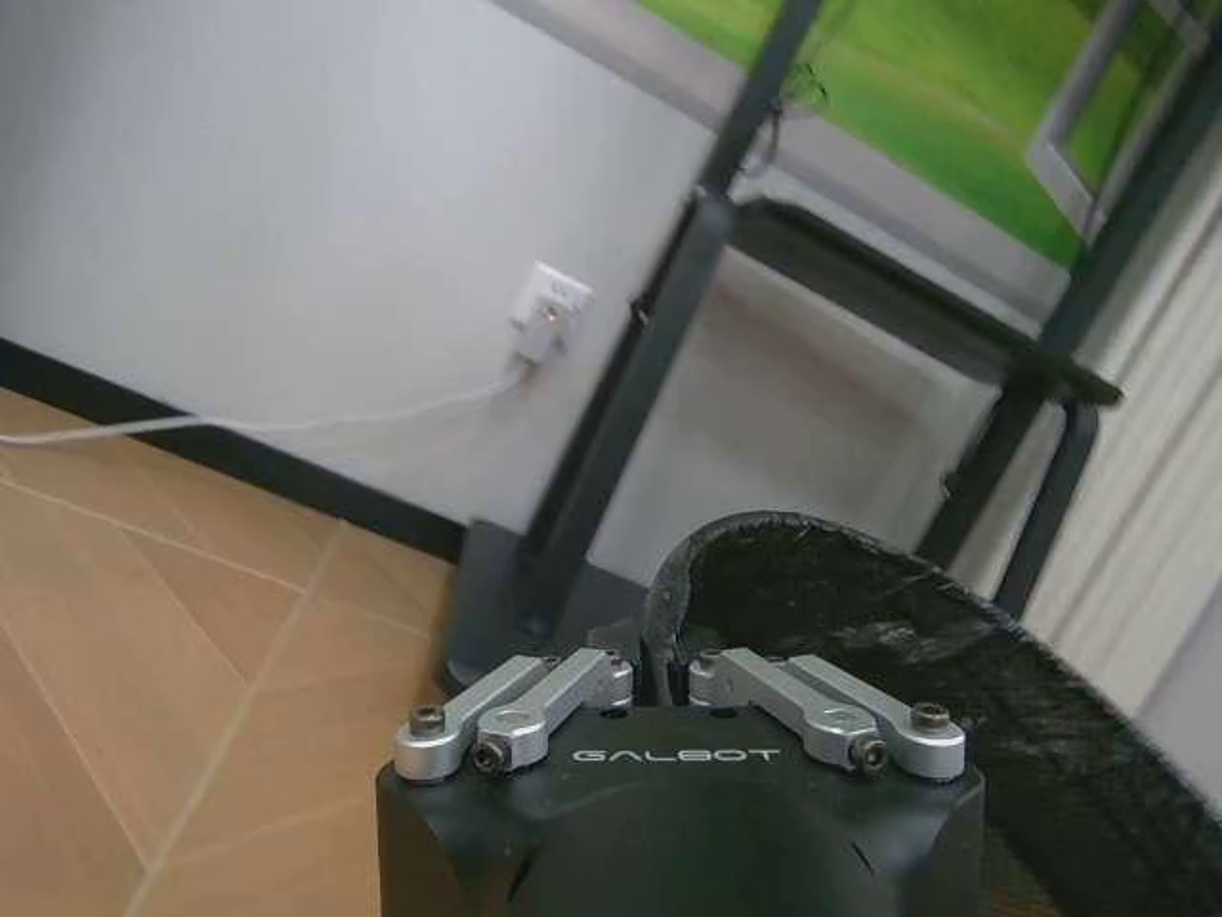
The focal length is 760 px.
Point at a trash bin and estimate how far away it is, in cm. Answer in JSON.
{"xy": [1096, 826], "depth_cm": 26.6}
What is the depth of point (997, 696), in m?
0.281
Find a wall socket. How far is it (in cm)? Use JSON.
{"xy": [545, 314], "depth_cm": 99.2}
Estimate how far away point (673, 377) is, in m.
1.074
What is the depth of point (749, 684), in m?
0.167
